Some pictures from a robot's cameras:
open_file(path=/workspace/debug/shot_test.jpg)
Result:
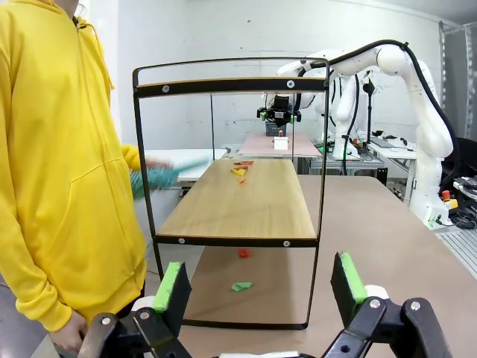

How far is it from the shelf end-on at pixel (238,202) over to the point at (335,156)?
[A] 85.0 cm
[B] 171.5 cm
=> B
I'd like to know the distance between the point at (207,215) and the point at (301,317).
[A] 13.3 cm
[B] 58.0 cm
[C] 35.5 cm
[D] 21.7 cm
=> D
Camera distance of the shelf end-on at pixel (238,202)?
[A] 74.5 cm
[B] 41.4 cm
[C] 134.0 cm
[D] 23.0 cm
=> B
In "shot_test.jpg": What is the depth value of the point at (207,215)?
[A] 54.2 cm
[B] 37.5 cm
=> B
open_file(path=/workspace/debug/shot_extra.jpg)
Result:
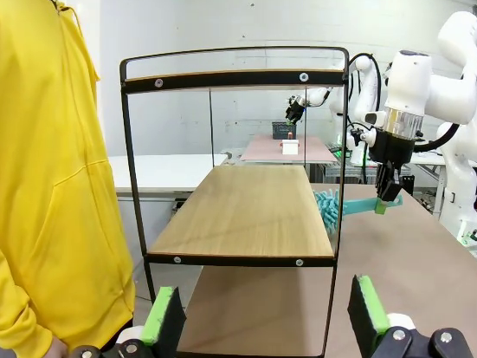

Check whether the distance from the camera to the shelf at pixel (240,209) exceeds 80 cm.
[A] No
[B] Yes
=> A
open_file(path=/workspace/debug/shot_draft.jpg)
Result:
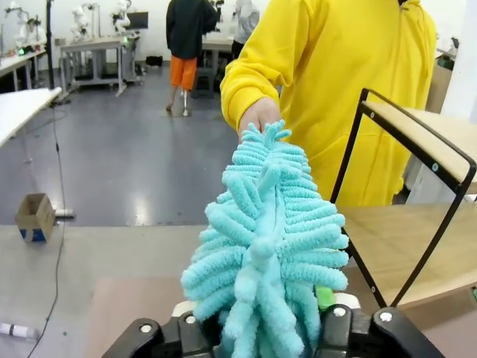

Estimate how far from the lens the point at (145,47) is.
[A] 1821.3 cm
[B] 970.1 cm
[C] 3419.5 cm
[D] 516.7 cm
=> D
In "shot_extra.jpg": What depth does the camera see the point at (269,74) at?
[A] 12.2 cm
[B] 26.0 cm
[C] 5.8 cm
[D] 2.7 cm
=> B
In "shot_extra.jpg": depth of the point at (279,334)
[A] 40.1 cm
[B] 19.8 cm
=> A
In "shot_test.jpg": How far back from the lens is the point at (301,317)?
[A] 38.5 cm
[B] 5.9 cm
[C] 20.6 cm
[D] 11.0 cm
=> A
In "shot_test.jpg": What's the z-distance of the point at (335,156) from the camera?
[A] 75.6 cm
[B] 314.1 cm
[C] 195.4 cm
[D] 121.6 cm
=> C
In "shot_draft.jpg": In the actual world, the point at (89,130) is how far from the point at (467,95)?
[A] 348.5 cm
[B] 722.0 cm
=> A
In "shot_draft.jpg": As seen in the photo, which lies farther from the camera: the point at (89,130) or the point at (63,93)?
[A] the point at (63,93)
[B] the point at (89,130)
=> A
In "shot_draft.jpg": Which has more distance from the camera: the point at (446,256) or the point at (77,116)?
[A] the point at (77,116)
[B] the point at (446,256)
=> A
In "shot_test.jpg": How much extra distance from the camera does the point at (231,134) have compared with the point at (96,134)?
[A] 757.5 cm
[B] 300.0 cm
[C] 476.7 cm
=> B
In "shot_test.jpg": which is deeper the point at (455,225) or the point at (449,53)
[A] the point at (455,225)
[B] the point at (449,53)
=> B
